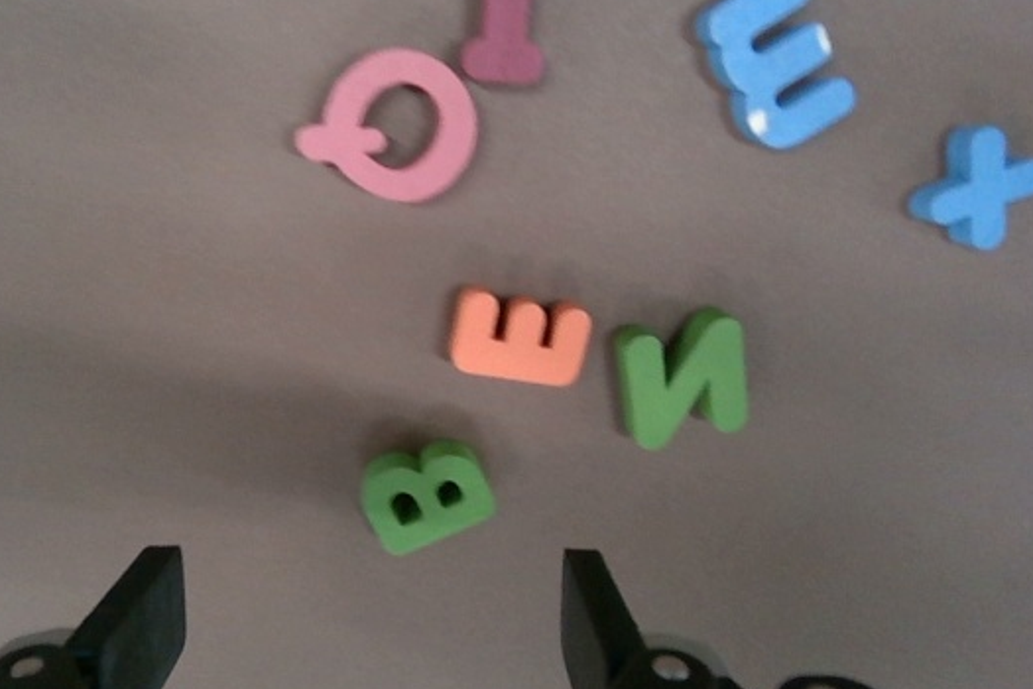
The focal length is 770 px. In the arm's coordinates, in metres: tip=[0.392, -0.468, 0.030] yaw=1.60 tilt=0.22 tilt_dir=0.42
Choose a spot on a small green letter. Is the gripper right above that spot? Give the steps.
Small green letter: at (424, 501)
Spot straight below the gripper: (368, 519)
Error right in the image ≈ 0.015 m
Error up in the image ≈ 0.005 m
Image right, in the arm's axes = (cos(yaw), sin(yaw)) = (cos(1.60), sin(1.60)) = (-0.029, 1.000)
Image up, in the arm's axes = (-sin(yaw), cos(yaw)) = (-1.000, -0.029)
Move = error right · image right + error up · image up = 0.015 · (-0.029, 1.000) + 0.005 · (-1.000, -0.029) = (-0.005, 0.015) m
Target = tip + move = (0.392, -0.468) + (-0.005, 0.015) = (0.387, -0.453) m
Length of the move = √((-0.005)² + 0.015²) = 0.016 m
Lined up (within 0.02 m)? 0.016 < 0.02, so yes
